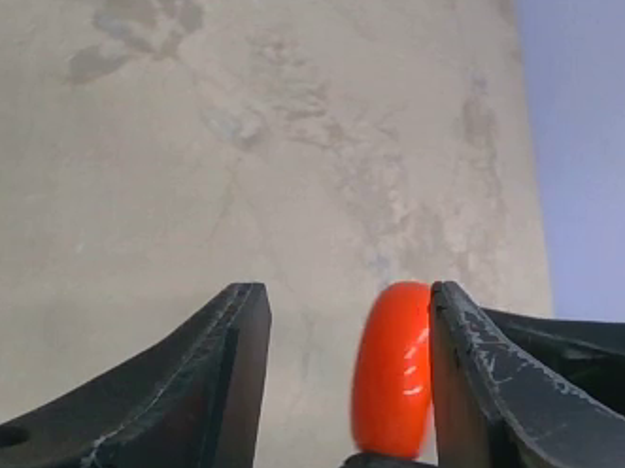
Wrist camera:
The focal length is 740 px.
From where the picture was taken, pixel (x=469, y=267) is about 59.1 centimetres away.
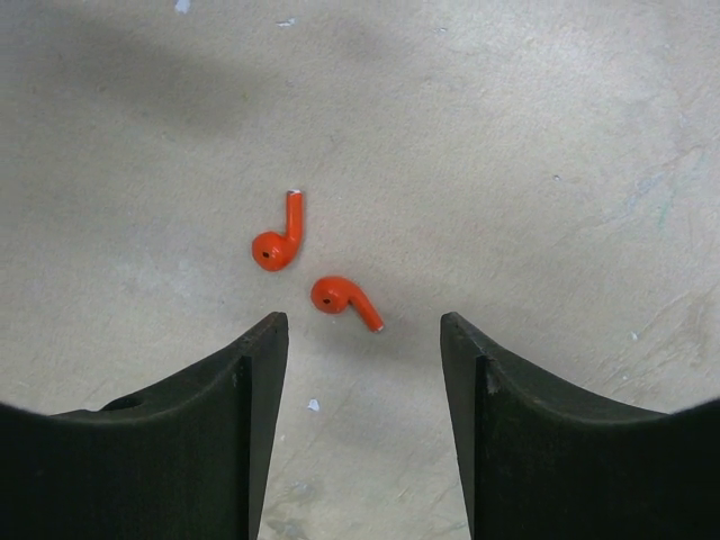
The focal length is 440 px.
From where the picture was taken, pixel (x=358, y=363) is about 19.1 centimetres away.
